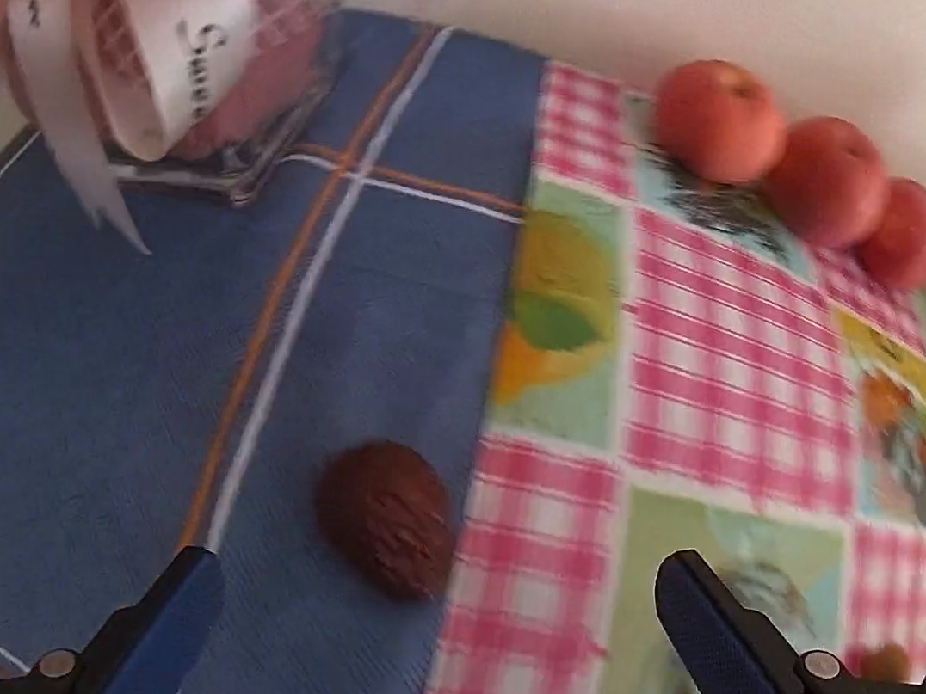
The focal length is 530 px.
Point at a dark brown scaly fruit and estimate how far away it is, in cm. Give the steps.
Position in the image: (385, 518)
Endpoints: (317, 531), (453, 514)
Apparent size = √((453 − 317)² + (531 − 514)²) = 137 px
Physical size ≈ 3.6 cm
Distance = focal length × physical size ÷ apparent size = 530 × 3.6 ÷ 137 = 13.9 cm
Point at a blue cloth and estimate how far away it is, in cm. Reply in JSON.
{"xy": [41, 394], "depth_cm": 15.1}
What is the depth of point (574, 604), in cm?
15.1
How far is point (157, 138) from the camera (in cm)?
8.9
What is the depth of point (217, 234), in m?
0.187
